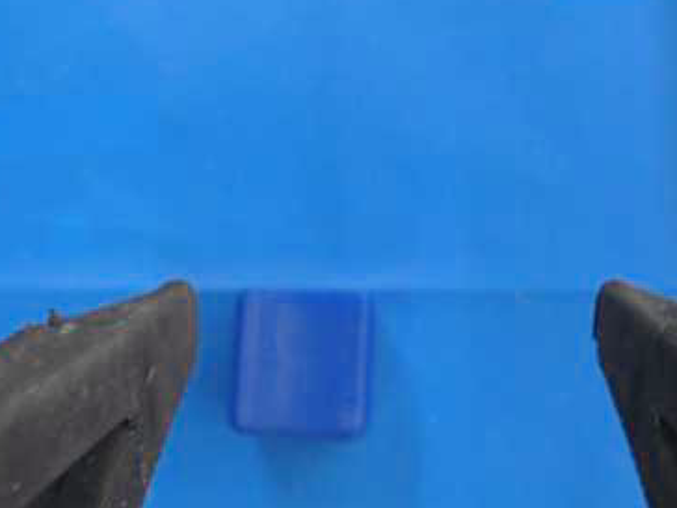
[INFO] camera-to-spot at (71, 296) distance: 37.6 centimetres
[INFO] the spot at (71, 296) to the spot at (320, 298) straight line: 8.8 centimetres
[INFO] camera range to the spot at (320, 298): 33.7 centimetres
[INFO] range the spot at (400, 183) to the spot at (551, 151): 4.9 centimetres
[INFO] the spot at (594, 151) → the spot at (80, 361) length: 27.5 centimetres
